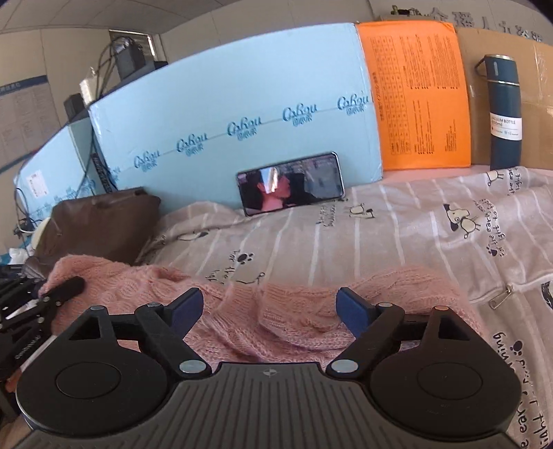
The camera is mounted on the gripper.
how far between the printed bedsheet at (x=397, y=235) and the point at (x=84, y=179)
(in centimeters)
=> 55.1 cm
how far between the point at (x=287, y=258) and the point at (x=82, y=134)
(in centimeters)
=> 46.9 cm
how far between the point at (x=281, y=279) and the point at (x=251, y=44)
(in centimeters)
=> 32.8 cm
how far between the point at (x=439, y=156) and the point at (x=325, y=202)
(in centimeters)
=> 25.4 cm
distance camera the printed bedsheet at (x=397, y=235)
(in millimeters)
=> 256 mm
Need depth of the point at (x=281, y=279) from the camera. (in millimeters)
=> 255 mm
